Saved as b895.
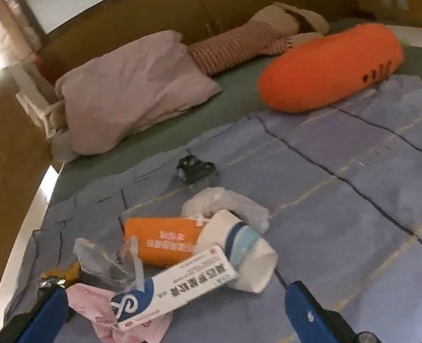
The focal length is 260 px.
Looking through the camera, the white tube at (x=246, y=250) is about 25.9 cm away.
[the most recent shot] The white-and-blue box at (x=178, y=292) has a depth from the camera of 23.1 cm.
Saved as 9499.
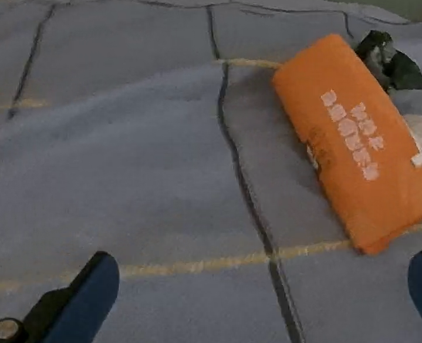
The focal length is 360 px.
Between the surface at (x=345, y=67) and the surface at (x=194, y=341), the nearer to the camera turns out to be the surface at (x=194, y=341).
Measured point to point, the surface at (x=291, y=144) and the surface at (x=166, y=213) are 10.0 cm apart.
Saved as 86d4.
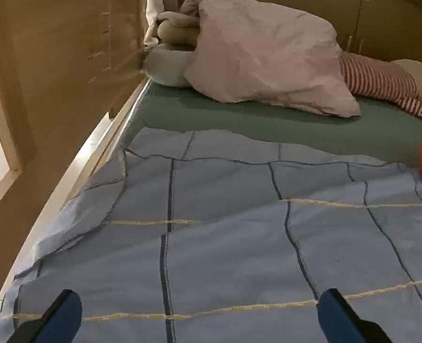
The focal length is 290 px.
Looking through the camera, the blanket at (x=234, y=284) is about 28.7 cm away.
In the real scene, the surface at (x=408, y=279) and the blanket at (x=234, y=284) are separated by 24.3 cm, point to point.
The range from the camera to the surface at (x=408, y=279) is 30.0 cm.
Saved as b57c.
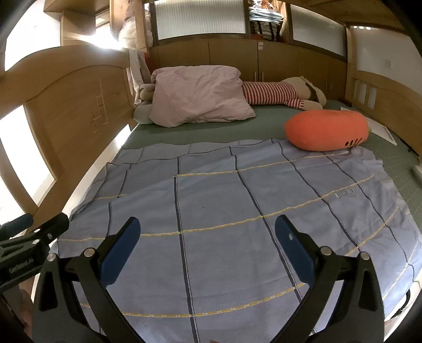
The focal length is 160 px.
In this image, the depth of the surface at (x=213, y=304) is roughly 17.6 cm.
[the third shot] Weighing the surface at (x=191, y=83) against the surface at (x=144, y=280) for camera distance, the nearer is the surface at (x=144, y=280).
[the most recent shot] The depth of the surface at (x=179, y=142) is 56.3 cm.
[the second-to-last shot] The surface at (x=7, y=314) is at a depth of 21.5 cm.
